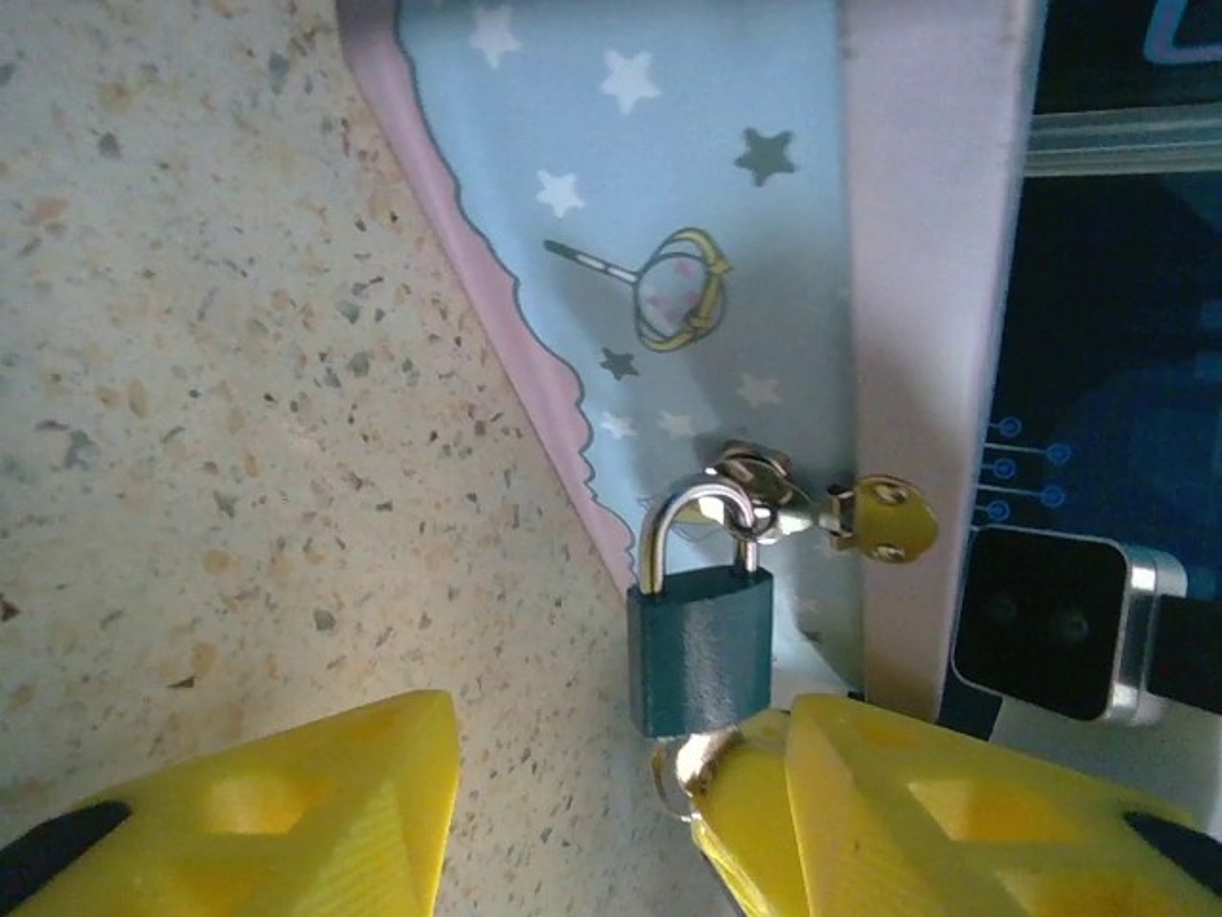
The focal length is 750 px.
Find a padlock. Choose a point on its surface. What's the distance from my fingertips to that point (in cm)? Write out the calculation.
Where the fingertips would meet: pixel (620, 730), depth ≈ 9.3 cm
Padlock: pixel (697, 621), depth ≈ 11.3 cm
Forward = object depth − fingertip depth = 11.3 − 9.3 = 2.0 cm
Right of the fingertips ≈ 1.2 cm
Down from the fingertips ≈ -0.9 cm
Distance = √(forward² + right² + down²) = √(2.0² + 1.2² + (-0.9)²) = 2.5 cm
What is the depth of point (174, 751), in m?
0.084
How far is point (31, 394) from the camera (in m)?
0.067
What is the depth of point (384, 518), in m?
0.109
